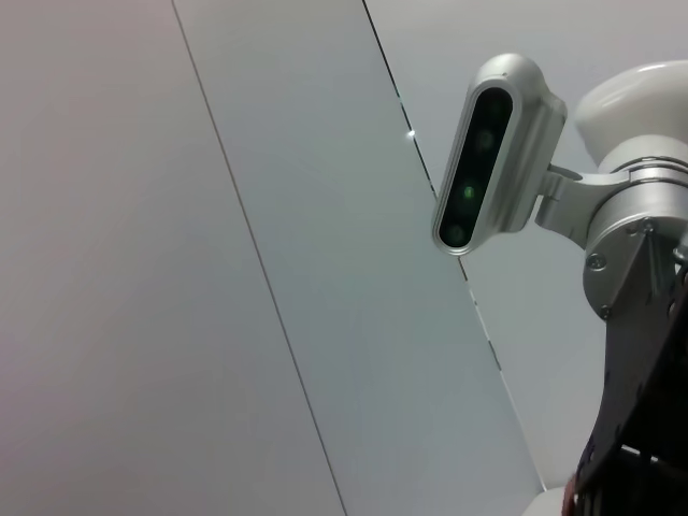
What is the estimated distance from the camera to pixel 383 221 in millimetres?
746

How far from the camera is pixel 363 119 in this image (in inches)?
30.33

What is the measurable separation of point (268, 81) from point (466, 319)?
1.283 feet

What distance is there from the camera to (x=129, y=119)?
502mm

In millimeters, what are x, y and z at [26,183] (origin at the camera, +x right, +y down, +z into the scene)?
(-199, -50, 423)

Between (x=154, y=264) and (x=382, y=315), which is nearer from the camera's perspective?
(x=154, y=264)

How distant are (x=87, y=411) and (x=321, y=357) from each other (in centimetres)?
23.6

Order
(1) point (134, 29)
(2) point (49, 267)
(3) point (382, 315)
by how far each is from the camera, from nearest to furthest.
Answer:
(2) point (49, 267) → (1) point (134, 29) → (3) point (382, 315)

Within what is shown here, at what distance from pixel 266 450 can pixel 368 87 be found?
1.534 feet

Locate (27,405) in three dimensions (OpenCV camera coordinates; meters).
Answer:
(-0.180, 0.085, 0.386)

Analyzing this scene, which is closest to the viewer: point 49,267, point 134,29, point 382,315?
point 49,267

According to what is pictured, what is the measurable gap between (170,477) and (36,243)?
0.18 metres

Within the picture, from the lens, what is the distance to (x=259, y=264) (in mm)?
571

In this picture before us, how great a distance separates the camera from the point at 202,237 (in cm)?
52.8

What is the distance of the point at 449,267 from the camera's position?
33.04 inches

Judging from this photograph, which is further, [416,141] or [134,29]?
[416,141]

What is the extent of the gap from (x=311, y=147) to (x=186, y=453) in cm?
34.1

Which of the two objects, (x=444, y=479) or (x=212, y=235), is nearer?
(x=212, y=235)

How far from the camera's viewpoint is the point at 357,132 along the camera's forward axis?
2.470 ft

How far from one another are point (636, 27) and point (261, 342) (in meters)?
0.53

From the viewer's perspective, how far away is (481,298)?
2.853 feet

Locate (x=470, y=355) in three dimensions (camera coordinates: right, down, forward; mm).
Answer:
(166, 118, 818)

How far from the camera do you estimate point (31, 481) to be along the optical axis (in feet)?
1.23
